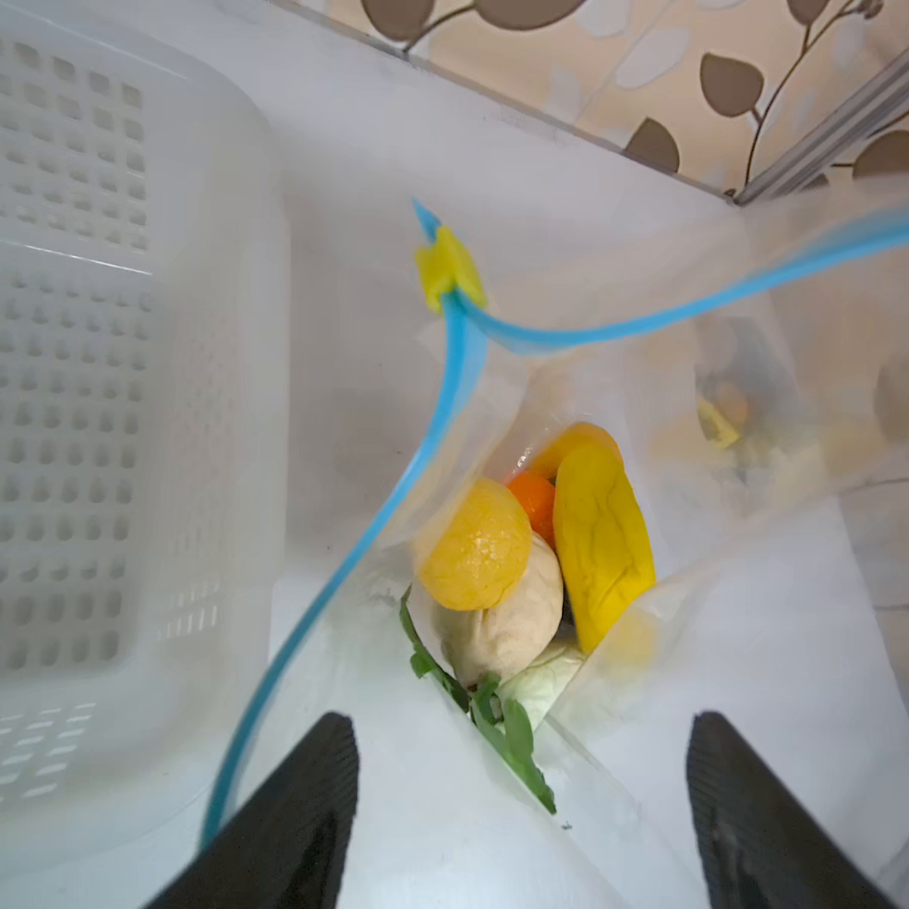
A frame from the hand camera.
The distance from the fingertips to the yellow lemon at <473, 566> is 125 mm.
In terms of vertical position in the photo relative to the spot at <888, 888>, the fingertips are further up.
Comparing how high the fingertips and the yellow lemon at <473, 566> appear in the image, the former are lower.
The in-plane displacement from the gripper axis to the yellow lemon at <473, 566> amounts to 20 mm to the left and 49 mm down.
